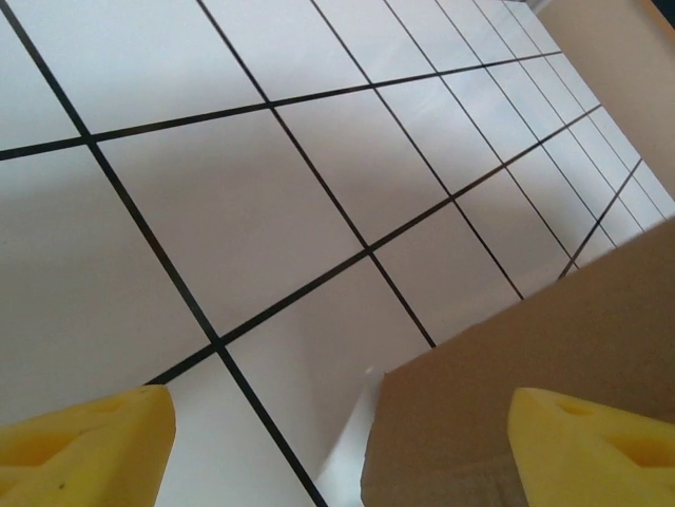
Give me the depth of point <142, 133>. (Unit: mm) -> ~186 millimeters
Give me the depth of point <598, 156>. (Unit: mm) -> ~512 millimeters
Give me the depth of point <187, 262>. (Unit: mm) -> ~171 millimeters
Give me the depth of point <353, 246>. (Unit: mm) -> ~225 millimeters
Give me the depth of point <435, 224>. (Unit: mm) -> ~272 millimeters
